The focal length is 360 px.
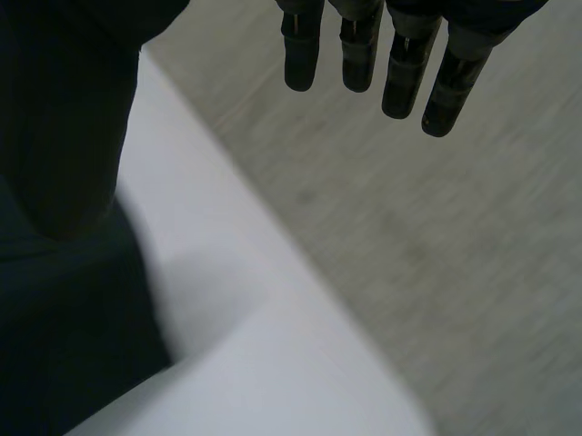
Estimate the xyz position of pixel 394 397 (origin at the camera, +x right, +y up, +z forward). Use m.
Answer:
(0.165, -0.284, 0.552)

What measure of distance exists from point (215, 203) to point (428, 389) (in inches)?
18.40

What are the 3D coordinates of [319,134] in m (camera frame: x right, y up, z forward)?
(0.053, 0.135, 0.601)

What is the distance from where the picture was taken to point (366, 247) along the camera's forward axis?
600 mm

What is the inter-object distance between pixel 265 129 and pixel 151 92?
0.660 feet

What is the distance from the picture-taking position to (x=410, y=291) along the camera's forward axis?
1.921 feet

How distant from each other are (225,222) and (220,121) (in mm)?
239

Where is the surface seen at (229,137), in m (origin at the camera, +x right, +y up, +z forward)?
(-0.107, 0.142, 0.658)

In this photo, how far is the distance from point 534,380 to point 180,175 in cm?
61.1

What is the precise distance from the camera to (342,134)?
58.9 centimetres

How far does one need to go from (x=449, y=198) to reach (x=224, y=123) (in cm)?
40.7

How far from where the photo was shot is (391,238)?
0.58 meters

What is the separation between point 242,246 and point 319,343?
0.17 m

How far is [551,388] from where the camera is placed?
1.759 feet

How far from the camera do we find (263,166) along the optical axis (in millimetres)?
644

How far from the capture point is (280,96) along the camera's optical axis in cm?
61.6

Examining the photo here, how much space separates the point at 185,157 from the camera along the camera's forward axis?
0.54 m

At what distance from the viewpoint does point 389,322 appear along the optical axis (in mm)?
603
